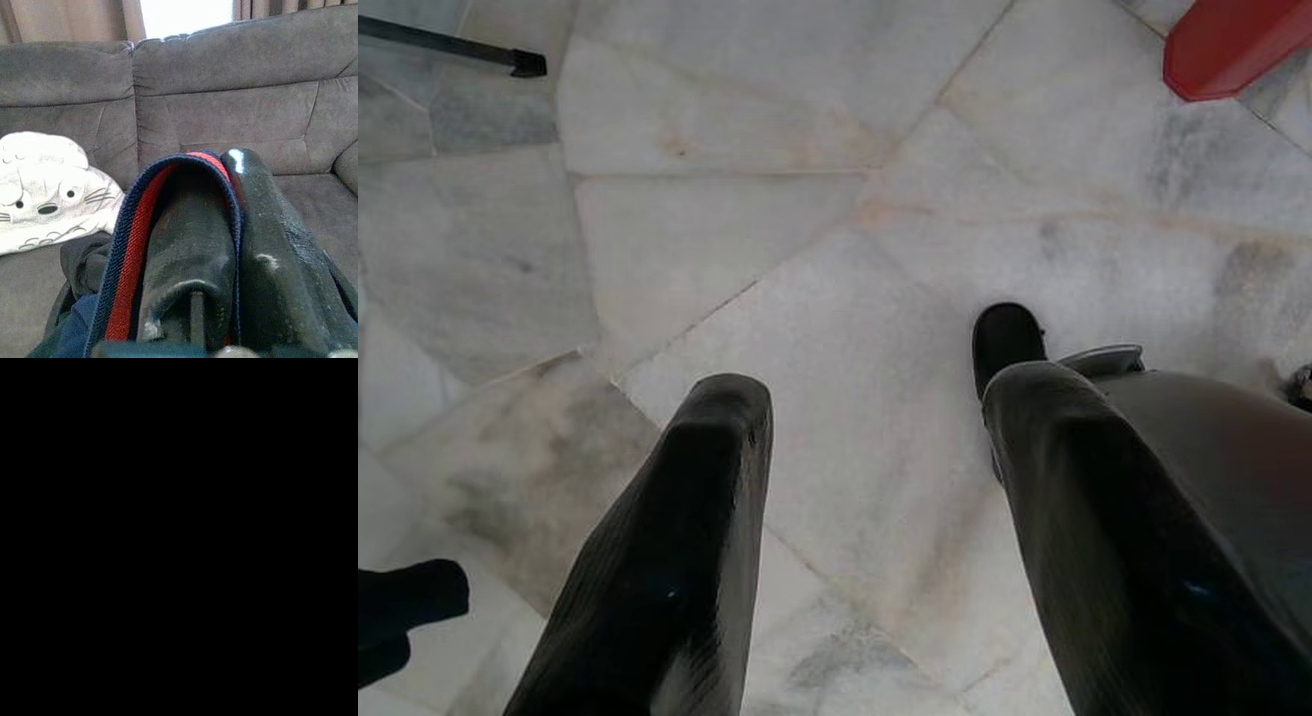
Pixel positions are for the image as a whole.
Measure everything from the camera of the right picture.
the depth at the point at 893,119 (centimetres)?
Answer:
roughly 62.3 cm
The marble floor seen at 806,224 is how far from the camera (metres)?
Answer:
roughly 0.647 m
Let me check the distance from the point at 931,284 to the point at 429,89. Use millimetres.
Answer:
roughly 634 mm
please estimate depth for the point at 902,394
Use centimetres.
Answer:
roughly 64.9 cm
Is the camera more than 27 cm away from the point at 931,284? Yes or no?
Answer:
yes
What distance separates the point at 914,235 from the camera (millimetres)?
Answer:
roughly 631 mm
